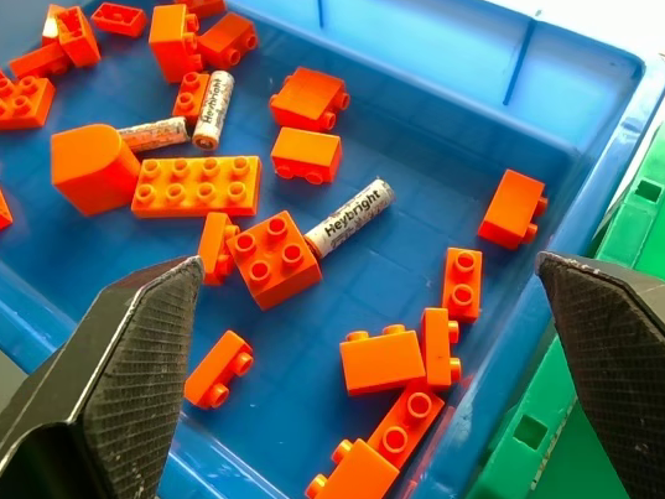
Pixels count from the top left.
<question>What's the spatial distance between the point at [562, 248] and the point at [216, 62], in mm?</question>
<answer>Around 208 mm.</answer>
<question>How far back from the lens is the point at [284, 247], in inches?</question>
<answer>Around 7.9 in.</answer>
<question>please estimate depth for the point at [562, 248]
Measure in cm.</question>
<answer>Around 16.6 cm.</answer>
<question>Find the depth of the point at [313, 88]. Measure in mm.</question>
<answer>Around 246 mm.</answer>
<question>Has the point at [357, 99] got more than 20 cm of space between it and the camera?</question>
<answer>Yes.</answer>
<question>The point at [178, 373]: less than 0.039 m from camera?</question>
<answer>No.</answer>
